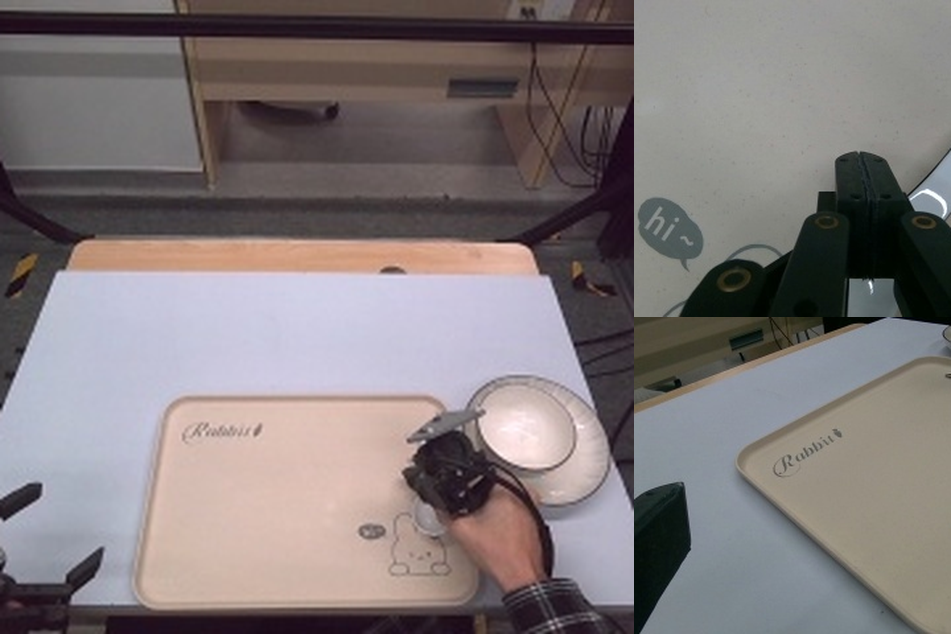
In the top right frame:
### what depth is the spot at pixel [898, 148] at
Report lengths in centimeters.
11.4

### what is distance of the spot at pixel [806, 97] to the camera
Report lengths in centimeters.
12.7

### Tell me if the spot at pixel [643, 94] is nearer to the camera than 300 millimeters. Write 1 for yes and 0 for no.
1

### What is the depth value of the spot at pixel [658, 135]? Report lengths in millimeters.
134

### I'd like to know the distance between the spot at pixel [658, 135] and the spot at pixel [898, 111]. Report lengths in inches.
4.1

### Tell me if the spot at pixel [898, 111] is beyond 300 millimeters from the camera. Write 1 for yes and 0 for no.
0

